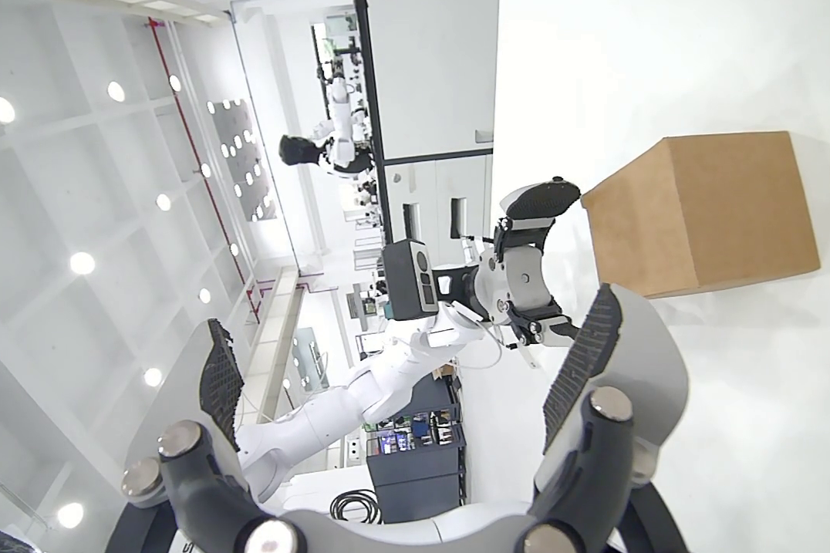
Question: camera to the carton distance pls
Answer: About 0.192 m.

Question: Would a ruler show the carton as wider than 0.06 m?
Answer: Yes.

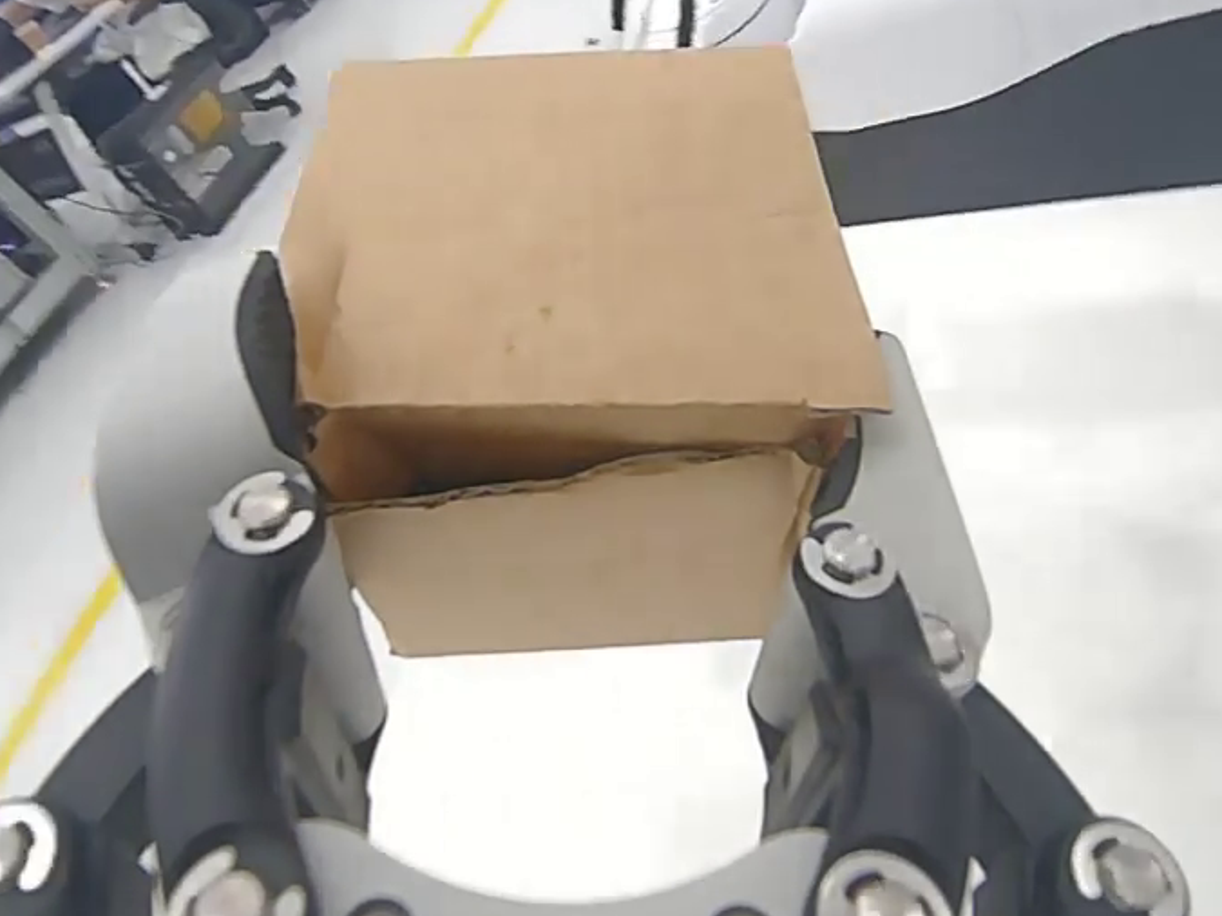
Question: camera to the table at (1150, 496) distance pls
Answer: About 0.477 m.

